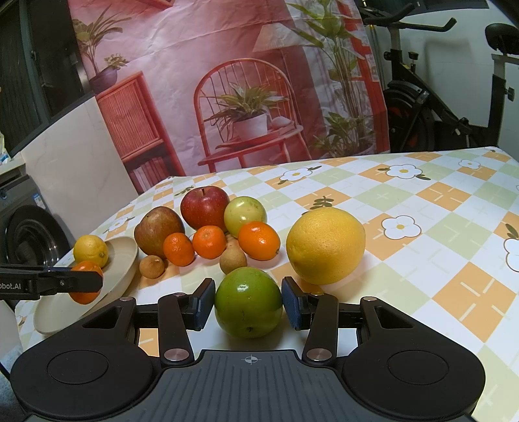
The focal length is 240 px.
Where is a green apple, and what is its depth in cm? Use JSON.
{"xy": [244, 210], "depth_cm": 26.8}
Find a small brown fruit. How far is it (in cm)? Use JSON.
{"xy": [152, 267], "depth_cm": 26.7}
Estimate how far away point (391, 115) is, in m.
1.08
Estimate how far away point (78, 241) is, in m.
0.32
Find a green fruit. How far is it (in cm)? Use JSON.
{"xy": [247, 299], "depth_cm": 13.1}
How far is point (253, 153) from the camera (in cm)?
100.9
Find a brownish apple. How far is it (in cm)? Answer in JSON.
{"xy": [161, 221], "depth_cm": 28.7}
